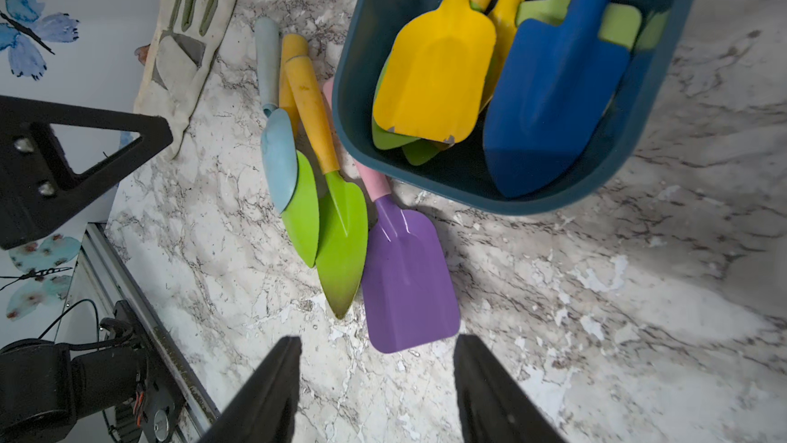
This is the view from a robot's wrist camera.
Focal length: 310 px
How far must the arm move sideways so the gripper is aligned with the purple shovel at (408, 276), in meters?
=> right 0.028 meters
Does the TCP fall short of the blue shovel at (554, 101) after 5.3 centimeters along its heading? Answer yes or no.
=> yes
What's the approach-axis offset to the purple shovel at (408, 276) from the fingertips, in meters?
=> 0.109 meters
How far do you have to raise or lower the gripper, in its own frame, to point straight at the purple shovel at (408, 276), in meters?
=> down 0.069 meters
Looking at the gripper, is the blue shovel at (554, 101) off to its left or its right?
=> right
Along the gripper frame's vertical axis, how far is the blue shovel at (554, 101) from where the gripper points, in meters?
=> up 0.049 meters
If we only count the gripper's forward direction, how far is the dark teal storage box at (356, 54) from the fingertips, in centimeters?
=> 15.9 centimeters
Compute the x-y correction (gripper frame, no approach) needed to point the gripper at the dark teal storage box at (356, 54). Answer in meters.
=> left 0.010 meters / up 0.068 meters
